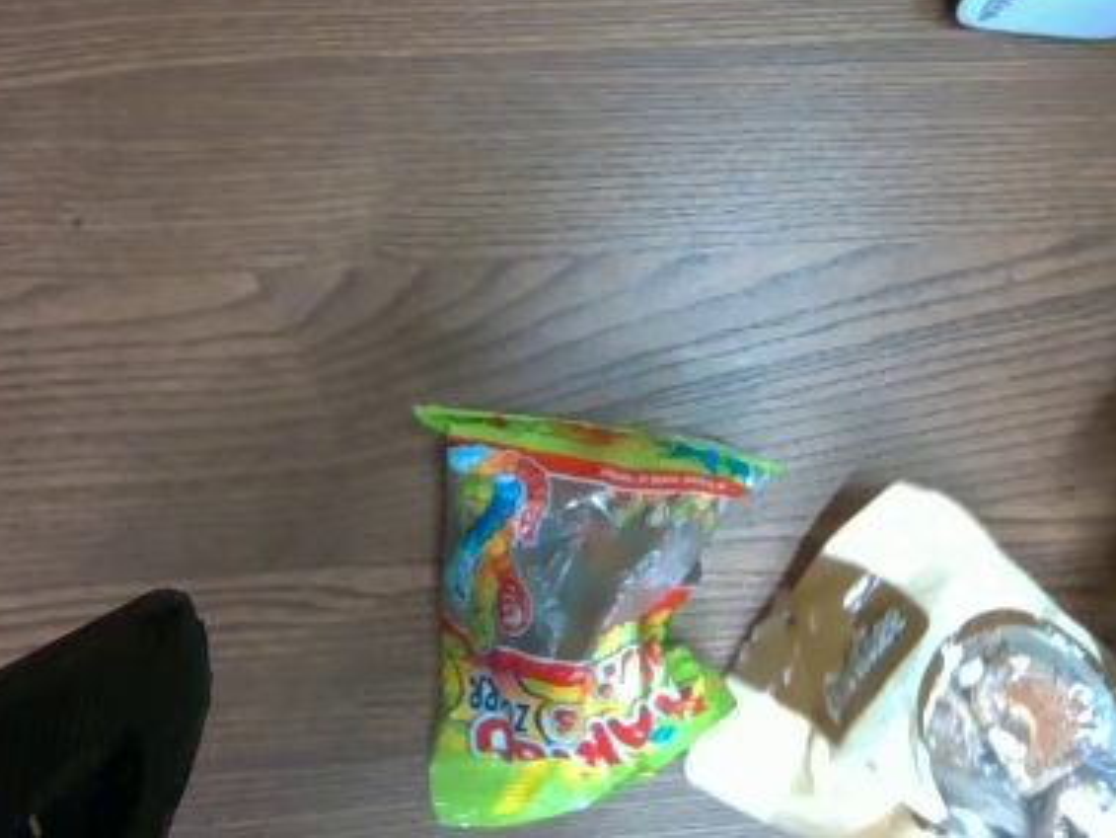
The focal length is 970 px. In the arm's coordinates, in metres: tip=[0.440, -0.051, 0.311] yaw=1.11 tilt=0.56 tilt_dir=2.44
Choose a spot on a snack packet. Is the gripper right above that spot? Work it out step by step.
Snack packet: at (587, 501)
Spot straight below the gripper: (589, 451)
Error right in the picture ≈ -0.001 m
Error up in the picture ≈ -0.018 m
Picture right, in the arm's axes = (cos(yaw), sin(yaw)) = (cos(1.11), sin(1.11)) = (0.445, 0.896)
Picture up, in the arm's axes = (-sin(yaw), cos(yaw)) = (-0.896, 0.445)
Move = error right * picture right + error up * picture up = -0.001 * (0.445, 0.896) + (-0.018) * (-0.896, 0.445) = (0.016, -0.009) m
Target = tip + move = (0.440, -0.051) + (0.016, -0.009) = (0.456, -0.060) m
Distance to move = sqrt(0.016^2 + (-0.009)^2) = 0.018 m
Lined up (within 0.02 m)? 0.018 < 0.02, so yes
